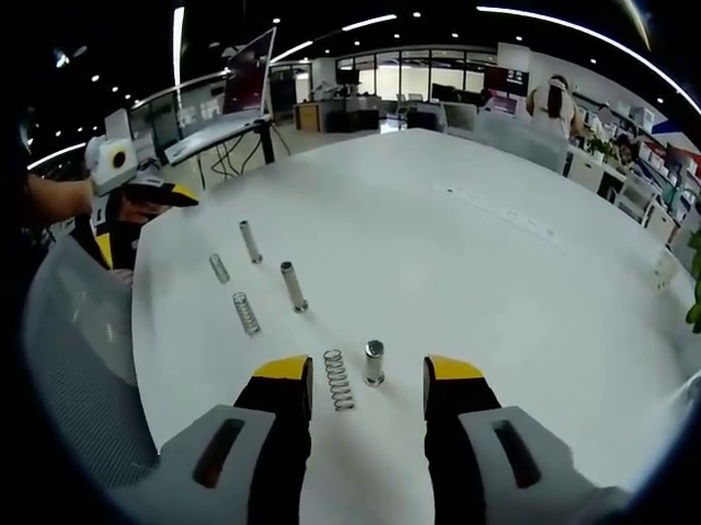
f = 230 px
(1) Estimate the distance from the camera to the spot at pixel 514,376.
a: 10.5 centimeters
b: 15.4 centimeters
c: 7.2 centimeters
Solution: b
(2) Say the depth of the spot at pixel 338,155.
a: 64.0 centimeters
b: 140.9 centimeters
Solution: a
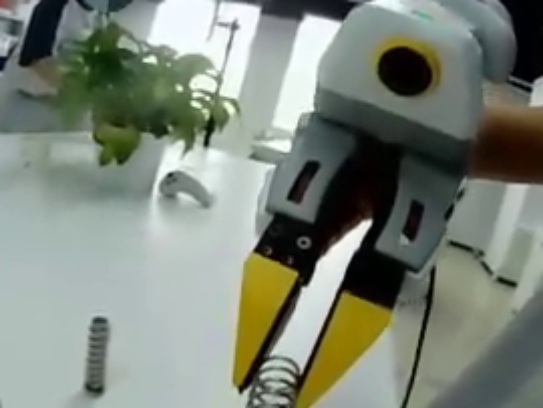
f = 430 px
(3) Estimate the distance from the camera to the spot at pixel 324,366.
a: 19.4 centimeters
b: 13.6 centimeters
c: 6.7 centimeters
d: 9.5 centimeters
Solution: b
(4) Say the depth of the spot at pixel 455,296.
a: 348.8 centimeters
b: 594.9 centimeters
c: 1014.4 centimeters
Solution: a
